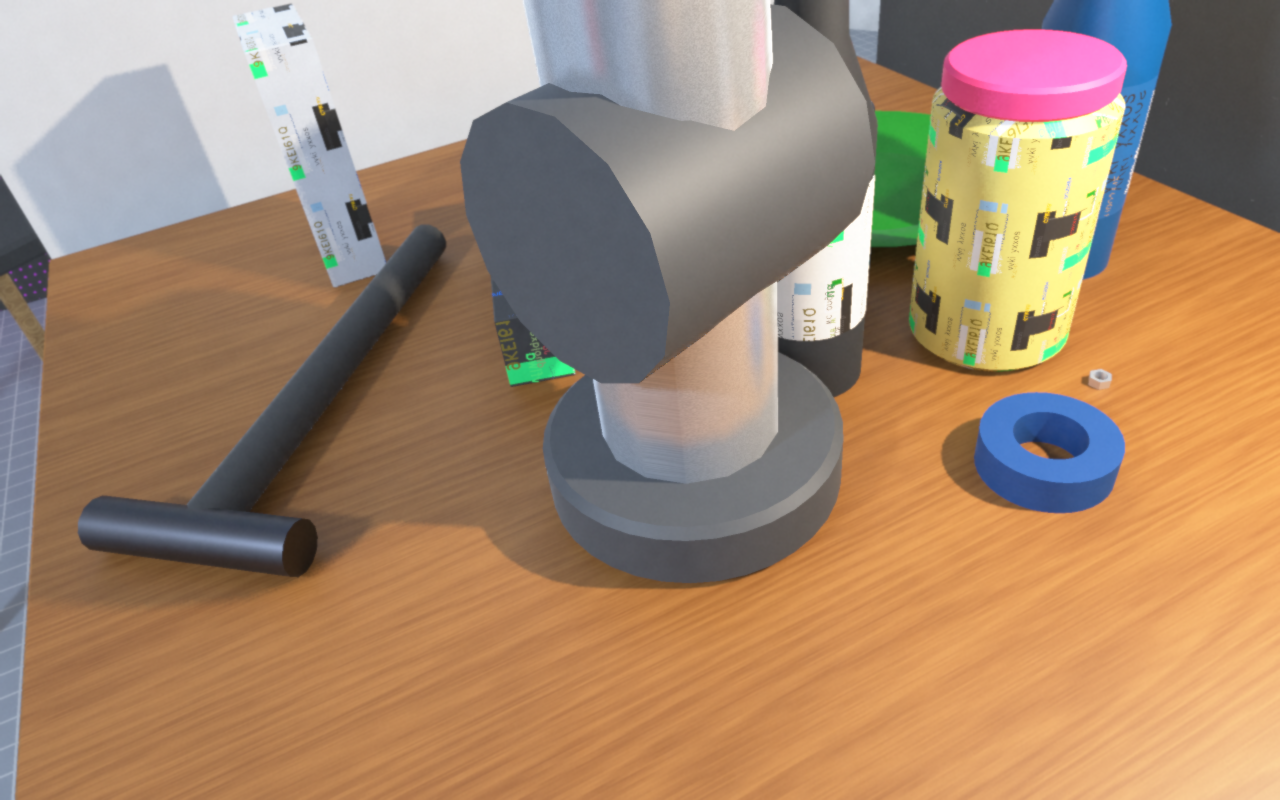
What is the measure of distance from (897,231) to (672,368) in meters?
0.293

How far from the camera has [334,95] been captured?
770mm

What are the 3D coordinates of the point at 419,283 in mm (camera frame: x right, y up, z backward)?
(-145, 77, -588)

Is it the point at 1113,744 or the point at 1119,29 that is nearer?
the point at 1113,744

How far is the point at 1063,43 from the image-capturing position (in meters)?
0.410

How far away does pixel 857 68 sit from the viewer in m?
0.378

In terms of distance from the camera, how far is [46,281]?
190.7 cm

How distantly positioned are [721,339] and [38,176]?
0.641 meters

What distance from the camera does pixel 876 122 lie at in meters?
0.393

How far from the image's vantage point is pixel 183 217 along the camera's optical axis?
768 millimetres

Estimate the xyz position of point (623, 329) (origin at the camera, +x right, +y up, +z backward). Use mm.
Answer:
(-6, 24, -306)

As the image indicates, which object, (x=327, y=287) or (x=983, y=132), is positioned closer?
(x=983, y=132)

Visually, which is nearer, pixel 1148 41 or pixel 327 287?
pixel 1148 41

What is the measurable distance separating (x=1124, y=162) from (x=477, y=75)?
554 millimetres

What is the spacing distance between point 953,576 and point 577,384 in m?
0.194

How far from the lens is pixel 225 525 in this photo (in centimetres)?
40.4

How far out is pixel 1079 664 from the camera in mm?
337
